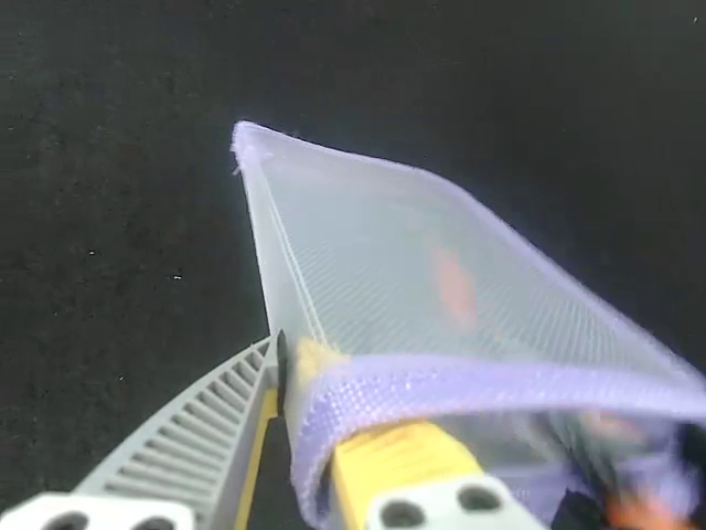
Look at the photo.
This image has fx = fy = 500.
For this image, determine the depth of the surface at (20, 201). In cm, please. approximately 26.6 cm
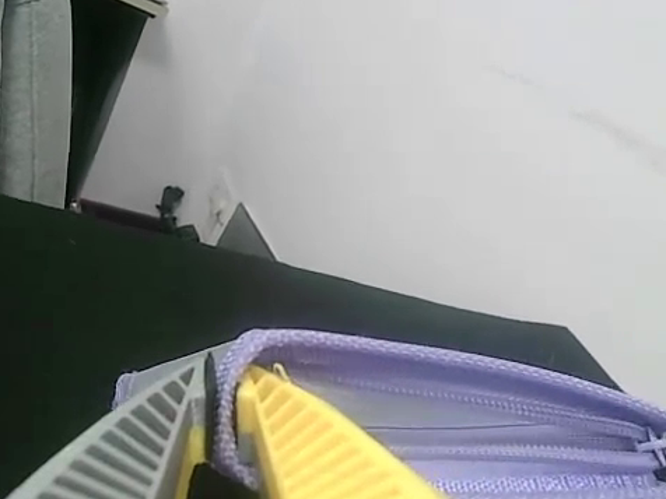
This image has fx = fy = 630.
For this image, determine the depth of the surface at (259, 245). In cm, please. approximately 145.9 cm
